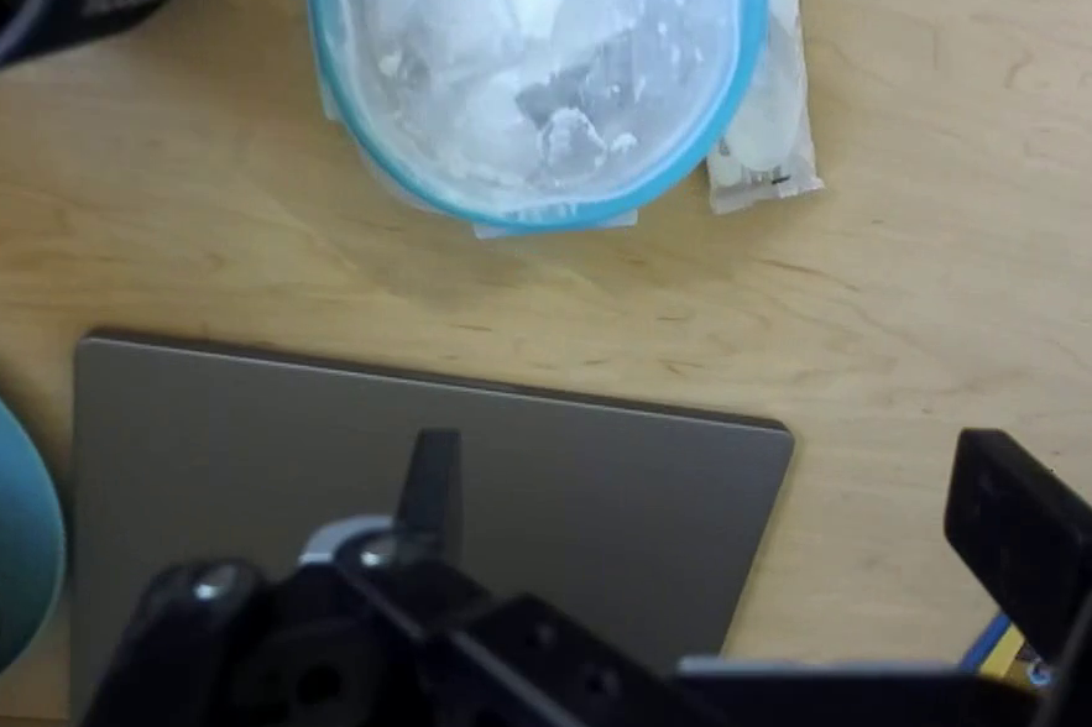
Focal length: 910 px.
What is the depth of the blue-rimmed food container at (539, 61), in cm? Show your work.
True size ≈ 15.2 cm
Edge pixels: (319, 74), (752, 74)
Size in pixels = 752 - 319 = 433 px
Distance from the camera = focal length * true size / size in pixels = 910 * 15.2 / 433 = 31.9 cm
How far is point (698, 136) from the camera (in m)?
0.333
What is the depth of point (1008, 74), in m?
0.426
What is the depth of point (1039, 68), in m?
0.426
